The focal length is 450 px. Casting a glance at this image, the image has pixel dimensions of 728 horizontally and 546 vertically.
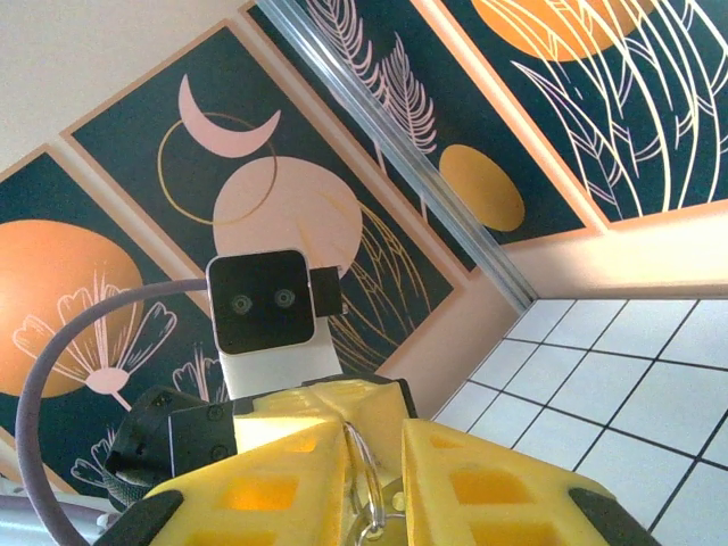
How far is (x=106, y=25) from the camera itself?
698 millimetres

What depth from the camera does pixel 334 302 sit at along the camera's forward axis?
0.660 ft

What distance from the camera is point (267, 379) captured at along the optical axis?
18.7 centimetres

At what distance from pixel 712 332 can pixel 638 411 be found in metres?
0.119

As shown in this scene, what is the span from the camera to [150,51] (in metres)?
0.716

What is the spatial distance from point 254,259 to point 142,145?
2.086ft

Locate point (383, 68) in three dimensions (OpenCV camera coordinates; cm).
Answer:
(3.2, -33.2, 71.2)

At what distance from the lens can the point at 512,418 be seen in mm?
607

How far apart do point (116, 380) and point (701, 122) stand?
0.800 m

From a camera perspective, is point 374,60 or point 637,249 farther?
point 374,60

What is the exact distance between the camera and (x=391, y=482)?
10.5 centimetres

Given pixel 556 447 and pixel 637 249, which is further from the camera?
pixel 637 249

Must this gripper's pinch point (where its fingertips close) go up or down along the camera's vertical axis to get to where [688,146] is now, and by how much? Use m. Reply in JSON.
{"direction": "up", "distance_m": 0.164}

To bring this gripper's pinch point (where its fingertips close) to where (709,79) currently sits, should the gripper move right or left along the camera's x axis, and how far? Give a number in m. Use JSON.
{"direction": "right", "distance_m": 0.298}

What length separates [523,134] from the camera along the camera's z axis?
591 mm

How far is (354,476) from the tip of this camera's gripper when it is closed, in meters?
0.014

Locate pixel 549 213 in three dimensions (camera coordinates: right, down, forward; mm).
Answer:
(276, -95, 663)

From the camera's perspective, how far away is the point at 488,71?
559 mm

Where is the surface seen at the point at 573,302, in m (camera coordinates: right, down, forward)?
(0.339, 0.039, 0.722)

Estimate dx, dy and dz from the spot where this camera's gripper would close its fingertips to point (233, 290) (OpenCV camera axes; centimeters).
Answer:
(-5.5, -2.9, 9.1)

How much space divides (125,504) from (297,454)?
0.208 metres

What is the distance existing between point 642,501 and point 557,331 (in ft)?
1.058

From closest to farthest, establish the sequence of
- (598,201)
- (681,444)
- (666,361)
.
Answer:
(681,444)
(666,361)
(598,201)

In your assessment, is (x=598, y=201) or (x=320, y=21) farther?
(x=320, y=21)

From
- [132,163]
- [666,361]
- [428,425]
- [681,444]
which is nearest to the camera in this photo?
[428,425]

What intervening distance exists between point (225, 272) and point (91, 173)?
63.7cm

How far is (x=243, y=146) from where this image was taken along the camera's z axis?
75.2cm
